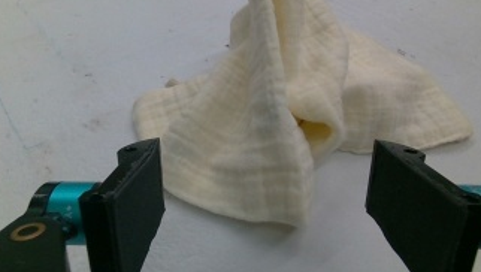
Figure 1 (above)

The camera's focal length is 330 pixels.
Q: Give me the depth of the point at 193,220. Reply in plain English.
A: I'd say 169 mm.
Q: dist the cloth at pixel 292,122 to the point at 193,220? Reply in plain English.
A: I'd say 72 mm.
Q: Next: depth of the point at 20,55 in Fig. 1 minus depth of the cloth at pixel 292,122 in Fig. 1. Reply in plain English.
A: I'd say 114 mm.
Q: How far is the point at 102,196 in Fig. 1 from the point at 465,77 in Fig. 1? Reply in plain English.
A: Looks like 289 mm.
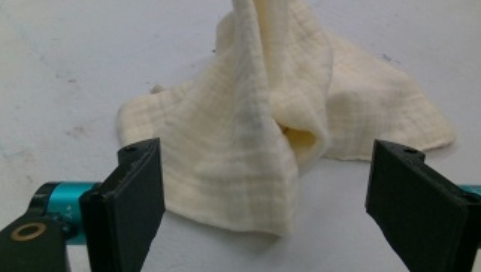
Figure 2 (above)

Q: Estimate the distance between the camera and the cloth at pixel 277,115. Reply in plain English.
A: Roughly 163 mm.
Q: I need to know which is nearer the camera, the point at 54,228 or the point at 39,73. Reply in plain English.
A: The point at 54,228, it seems.
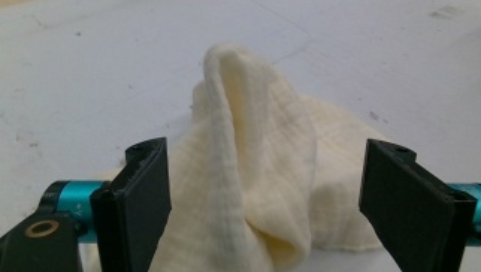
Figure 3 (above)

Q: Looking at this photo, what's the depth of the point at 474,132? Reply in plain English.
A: Looks like 264 mm.
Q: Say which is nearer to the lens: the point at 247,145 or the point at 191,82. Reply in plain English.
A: The point at 247,145 is closer to the camera.
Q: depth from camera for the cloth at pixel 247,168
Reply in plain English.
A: Its depth is about 150 mm.
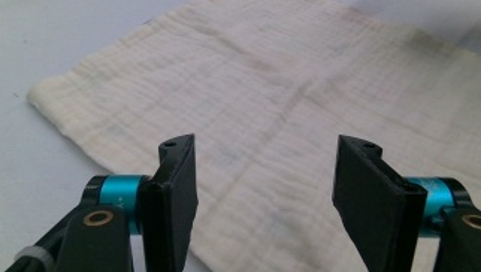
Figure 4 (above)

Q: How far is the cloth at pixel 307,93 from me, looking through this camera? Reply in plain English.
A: That's 243 mm.
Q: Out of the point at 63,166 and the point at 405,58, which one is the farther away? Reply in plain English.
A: The point at 405,58 is the more distant one.
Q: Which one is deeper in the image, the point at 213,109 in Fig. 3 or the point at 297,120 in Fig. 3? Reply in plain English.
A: Probably the point at 297,120 in Fig. 3.
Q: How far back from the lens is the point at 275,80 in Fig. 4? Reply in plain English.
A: Somewhere near 252 mm.
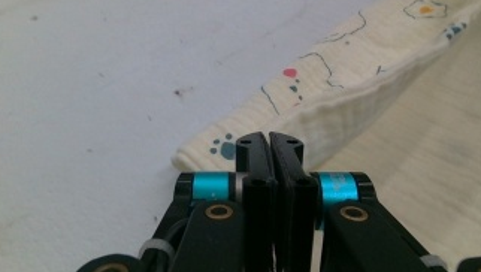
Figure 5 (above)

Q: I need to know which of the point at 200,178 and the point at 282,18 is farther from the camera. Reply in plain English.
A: The point at 282,18, I'd say.
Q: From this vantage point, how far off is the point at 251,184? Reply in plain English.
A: The depth is 81 mm.
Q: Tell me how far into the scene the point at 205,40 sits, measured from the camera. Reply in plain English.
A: It's roughly 253 mm from the lens.
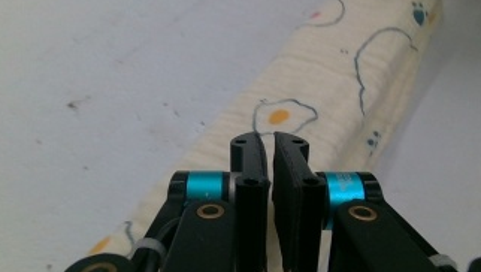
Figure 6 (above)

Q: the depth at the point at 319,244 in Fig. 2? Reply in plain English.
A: Approximately 165 mm.
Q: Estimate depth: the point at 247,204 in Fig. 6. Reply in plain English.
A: Roughly 78 mm from the viewpoint.
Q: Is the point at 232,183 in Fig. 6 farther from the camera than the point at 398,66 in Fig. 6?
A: Nope
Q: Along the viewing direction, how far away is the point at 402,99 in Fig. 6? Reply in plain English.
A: I'd estimate 199 mm.
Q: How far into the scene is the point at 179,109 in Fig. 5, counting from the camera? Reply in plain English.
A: Roughly 203 mm.
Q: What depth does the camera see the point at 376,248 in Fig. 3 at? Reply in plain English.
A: Roughly 189 mm from the viewpoint.
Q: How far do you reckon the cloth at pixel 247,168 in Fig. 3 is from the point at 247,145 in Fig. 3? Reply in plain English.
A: ~10 mm
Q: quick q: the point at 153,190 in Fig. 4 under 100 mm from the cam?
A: Yep
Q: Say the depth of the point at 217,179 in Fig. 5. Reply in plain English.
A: 87 mm from the camera.
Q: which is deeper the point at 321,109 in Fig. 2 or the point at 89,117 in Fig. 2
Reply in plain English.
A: The point at 89,117 in Fig. 2 is deeper.
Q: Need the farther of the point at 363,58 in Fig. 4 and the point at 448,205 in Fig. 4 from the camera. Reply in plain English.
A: Looks like the point at 363,58 in Fig. 4.
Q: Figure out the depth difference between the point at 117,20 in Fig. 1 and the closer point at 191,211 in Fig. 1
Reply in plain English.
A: Depth difference is 133 mm.
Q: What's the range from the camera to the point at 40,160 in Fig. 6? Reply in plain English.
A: Somewhere near 160 mm.
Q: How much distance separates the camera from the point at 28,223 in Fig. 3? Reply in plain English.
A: 65 mm from the camera.
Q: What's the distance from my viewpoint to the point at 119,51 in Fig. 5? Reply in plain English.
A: It's about 241 mm away.
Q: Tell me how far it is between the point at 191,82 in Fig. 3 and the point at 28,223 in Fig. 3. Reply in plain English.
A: 222 mm or so.
